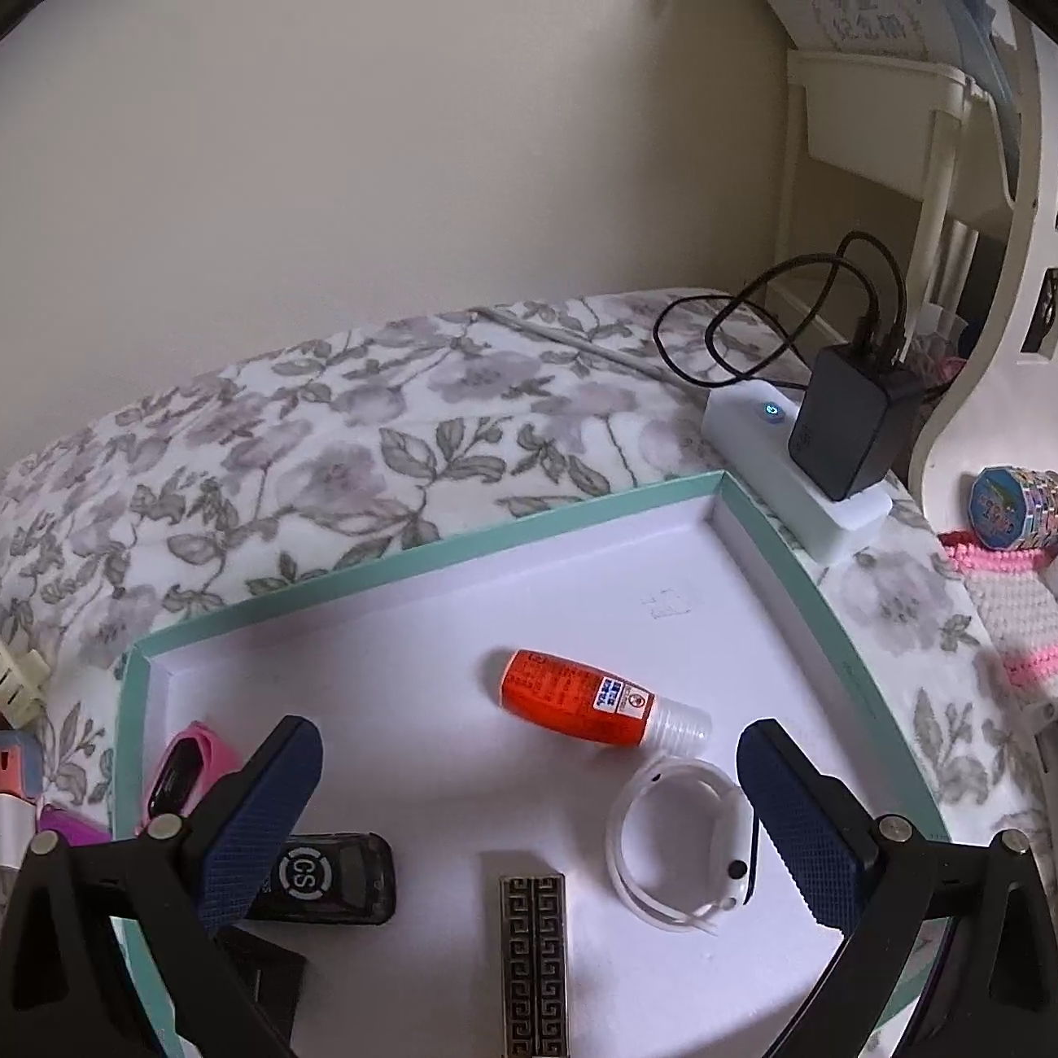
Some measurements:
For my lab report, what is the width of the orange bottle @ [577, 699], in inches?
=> 0.9in.
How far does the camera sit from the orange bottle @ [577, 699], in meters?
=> 0.166m.
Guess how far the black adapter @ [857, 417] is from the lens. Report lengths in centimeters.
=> 16.9cm.
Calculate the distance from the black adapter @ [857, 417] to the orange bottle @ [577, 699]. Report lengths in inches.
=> 6.4in.
